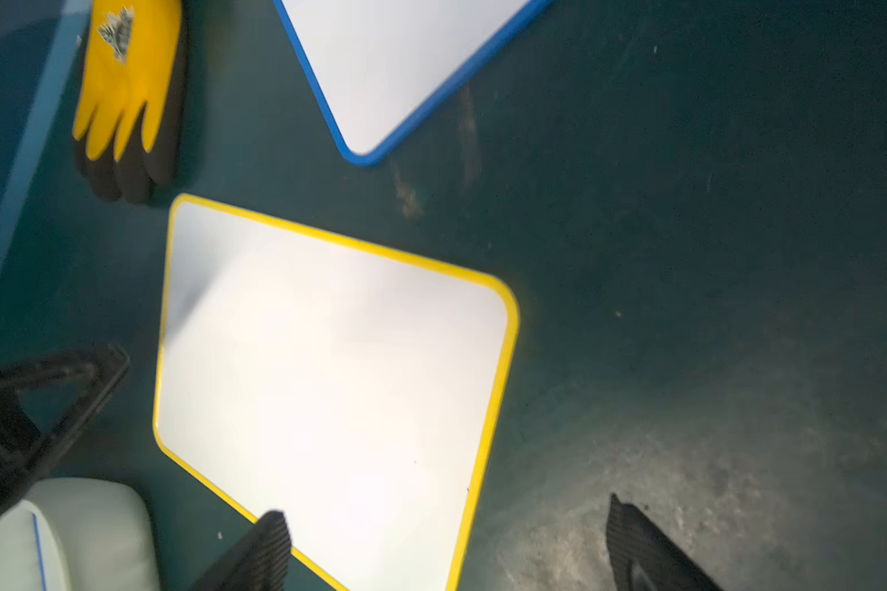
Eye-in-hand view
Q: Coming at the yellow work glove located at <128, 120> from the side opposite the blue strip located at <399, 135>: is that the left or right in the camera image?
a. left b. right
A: a. left
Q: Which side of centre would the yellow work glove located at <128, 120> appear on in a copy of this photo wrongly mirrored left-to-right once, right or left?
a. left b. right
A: b. right
